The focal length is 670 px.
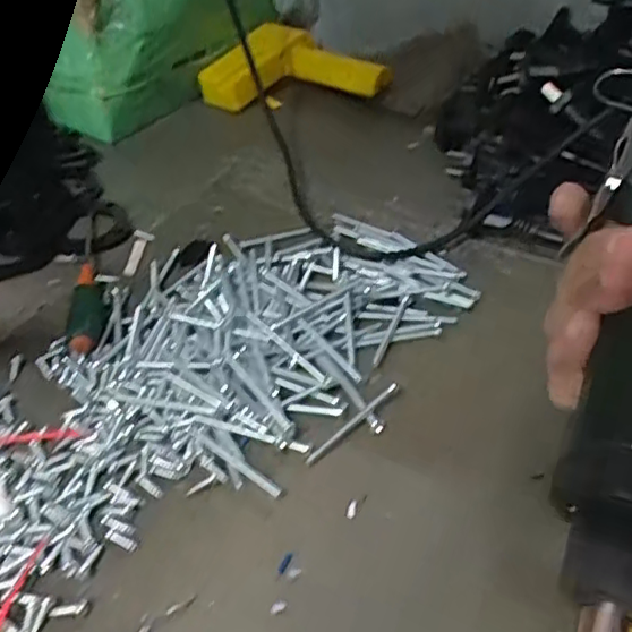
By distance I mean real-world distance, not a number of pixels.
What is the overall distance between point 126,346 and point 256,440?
9.7 centimetres

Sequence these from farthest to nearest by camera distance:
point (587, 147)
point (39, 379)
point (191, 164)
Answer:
point (191, 164)
point (587, 147)
point (39, 379)

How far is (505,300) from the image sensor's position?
1.285 ft

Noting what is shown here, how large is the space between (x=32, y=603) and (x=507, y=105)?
43.5 cm

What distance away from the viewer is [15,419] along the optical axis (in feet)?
1.060

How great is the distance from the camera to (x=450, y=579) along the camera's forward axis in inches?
10.25

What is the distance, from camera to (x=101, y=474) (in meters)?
0.298

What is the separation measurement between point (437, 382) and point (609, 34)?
35.0 centimetres

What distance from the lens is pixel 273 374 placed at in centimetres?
33.4

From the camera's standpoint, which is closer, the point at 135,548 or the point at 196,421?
the point at 135,548

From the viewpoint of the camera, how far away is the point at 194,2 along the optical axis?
0.545m

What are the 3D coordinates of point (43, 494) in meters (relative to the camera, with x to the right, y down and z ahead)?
(-0.118, 0.077, 0.290)

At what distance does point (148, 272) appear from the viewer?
0.408 meters

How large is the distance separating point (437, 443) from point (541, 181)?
0.697 feet

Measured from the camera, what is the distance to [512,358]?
0.353m

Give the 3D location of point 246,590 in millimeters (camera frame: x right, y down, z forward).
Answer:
(-27, 106, 258)

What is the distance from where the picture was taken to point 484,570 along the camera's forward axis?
259 mm

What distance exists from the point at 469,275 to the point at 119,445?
22.3cm

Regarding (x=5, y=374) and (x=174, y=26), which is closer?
(x=5, y=374)

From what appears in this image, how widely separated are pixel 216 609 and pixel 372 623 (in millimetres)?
58

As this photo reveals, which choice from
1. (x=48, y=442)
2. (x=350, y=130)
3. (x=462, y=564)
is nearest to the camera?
(x=462, y=564)

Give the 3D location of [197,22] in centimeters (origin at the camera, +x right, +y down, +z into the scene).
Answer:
(-9.8, -24.3, 55.5)
